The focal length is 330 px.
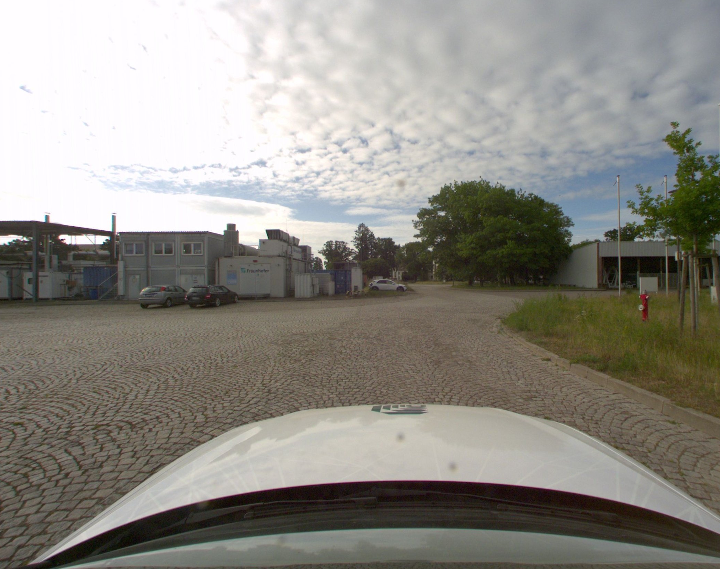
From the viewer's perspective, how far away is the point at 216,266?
98.7ft

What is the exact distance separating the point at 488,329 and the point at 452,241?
3830 centimetres

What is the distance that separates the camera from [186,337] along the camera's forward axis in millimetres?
9573

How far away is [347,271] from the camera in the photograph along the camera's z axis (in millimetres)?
35322

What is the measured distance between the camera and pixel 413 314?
15372 mm

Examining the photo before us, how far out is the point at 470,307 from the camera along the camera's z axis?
60.9 feet

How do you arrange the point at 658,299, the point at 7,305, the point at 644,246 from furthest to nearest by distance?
the point at 644,246 > the point at 7,305 > the point at 658,299

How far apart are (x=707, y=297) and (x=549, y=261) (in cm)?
3319

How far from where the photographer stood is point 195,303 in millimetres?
22230

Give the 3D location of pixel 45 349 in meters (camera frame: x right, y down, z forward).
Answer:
(-6.81, 1.40, 8.15)

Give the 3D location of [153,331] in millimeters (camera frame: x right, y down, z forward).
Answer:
(-6079, 1376, 10749)

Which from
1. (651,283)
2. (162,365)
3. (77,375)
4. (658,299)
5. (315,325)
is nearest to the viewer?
(77,375)

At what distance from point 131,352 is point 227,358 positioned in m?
2.19

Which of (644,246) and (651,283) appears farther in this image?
(644,246)

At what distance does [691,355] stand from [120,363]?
10.2 meters

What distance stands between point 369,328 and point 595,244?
39.2 metres

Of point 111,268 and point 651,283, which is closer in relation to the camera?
point 651,283

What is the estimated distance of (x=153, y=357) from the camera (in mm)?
7038

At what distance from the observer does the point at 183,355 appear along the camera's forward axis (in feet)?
24.1

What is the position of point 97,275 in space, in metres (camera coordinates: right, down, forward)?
(-23.92, -0.90, 33.69)

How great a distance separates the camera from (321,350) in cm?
758

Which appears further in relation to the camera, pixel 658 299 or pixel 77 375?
pixel 658 299

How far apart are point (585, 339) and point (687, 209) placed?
373 centimetres
